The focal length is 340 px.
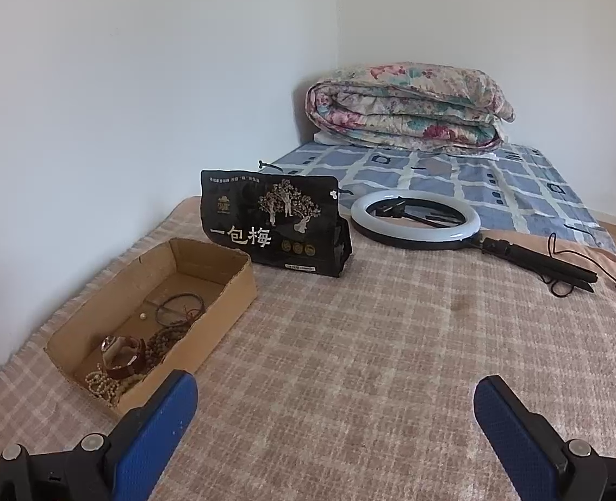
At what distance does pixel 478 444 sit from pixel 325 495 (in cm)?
14.7

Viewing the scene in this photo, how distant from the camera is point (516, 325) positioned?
363mm

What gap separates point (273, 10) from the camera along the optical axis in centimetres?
90.7

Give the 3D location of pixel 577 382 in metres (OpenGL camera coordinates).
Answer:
(0.305, -0.145, -0.267)

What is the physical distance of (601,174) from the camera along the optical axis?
3.874 ft

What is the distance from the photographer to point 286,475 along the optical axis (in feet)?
0.790

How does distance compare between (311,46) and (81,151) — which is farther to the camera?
(311,46)

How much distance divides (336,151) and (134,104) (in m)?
0.732

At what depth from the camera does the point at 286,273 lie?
50.3cm

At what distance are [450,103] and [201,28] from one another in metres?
0.820

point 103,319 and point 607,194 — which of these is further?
point 607,194

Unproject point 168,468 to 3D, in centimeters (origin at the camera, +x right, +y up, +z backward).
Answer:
(-13.7, -20.0, -24.7)

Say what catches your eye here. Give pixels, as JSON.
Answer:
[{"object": "ring light", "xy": [414, 219]}]

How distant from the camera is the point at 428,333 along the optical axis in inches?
14.58

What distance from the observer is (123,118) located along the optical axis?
548 mm

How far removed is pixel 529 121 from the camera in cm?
125.4

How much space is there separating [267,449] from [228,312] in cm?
17.3

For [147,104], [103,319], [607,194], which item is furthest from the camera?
[607,194]
